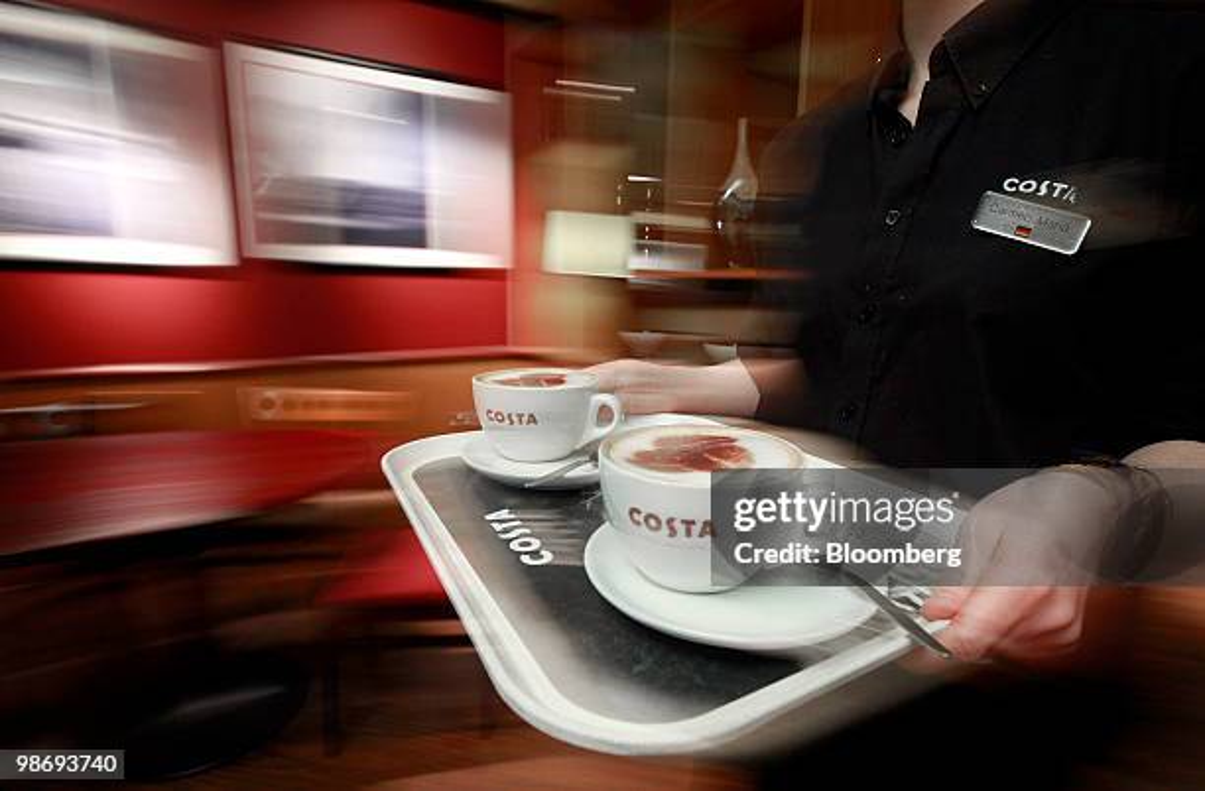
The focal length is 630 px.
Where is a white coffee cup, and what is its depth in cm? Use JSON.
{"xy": [678, 496], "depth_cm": 31.7}
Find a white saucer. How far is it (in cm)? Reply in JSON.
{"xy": [727, 607], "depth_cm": 33.6}
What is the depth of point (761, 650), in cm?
30.4
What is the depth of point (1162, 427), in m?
0.48
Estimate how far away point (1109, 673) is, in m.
0.42
